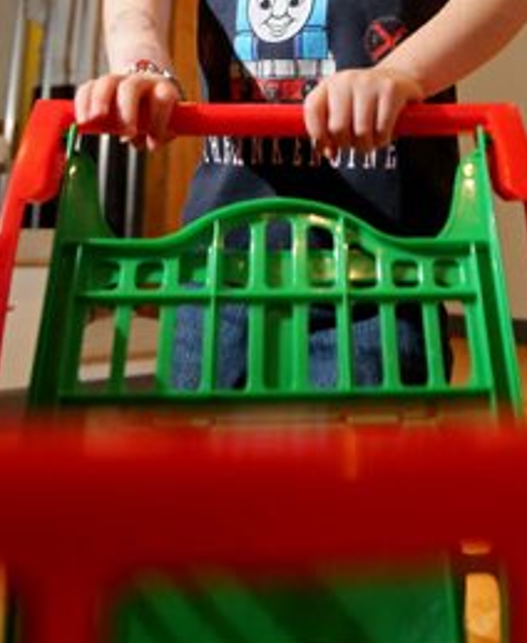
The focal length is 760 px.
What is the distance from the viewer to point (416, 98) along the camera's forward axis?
1.43 ft

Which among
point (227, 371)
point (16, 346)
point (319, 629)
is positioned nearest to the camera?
point (319, 629)

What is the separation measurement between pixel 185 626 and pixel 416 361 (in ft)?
0.84

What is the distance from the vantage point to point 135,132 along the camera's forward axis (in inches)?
17.7

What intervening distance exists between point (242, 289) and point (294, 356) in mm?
48

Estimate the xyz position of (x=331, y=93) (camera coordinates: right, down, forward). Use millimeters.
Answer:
(38, -126, 400)

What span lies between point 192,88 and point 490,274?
1.80 meters

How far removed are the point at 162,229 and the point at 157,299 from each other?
1776 mm

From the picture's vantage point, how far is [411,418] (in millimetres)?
433

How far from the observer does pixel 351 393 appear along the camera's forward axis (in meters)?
0.40

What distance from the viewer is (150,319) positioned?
178 cm

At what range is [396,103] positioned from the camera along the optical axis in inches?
15.9

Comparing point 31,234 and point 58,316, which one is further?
point 31,234

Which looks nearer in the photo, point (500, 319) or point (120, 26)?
point (500, 319)

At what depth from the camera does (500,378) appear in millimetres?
414

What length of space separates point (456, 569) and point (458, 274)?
0.17m

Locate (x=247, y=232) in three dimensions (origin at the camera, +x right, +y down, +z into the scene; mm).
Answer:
(-12, -71, 577)

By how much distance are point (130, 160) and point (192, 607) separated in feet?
6.61

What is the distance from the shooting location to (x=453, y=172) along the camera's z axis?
609mm

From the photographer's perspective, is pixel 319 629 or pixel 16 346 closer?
pixel 319 629

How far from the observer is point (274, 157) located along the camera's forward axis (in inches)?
22.8

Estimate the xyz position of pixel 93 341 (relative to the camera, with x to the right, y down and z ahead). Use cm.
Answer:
(-37, 3, 174)

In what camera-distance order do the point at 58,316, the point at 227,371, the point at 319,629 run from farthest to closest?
the point at 227,371, the point at 58,316, the point at 319,629
